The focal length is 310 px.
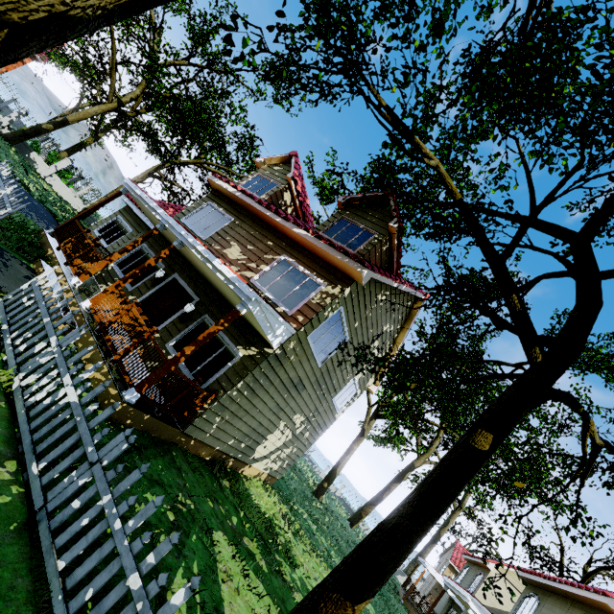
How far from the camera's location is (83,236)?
30.9 feet

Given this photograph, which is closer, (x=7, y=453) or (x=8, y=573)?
(x=8, y=573)

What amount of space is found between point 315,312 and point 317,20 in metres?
5.85

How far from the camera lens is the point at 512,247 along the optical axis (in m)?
5.15

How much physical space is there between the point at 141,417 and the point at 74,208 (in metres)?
23.9

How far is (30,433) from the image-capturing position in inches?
139

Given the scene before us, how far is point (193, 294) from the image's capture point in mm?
9500

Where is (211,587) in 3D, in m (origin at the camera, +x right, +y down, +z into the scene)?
(-1.37, 4.03, 4.41)

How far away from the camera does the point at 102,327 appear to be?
6.88 m

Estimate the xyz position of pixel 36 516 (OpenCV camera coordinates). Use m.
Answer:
(-2.60, 2.02, 2.96)

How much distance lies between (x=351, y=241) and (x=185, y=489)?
761 centimetres

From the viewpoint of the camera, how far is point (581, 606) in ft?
37.9

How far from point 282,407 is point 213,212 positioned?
308 inches

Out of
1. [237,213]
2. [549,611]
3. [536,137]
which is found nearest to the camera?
[536,137]

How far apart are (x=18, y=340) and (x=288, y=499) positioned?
503 inches

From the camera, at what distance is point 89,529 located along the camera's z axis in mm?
3424

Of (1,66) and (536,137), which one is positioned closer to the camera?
(1,66)

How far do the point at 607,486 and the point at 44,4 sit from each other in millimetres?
13594

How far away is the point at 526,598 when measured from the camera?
604 inches

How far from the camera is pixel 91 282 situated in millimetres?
10070

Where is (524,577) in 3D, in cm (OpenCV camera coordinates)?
(1111, 1381, 1570)

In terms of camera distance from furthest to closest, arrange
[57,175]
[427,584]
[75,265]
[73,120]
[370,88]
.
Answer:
[427,584]
[57,175]
[73,120]
[75,265]
[370,88]
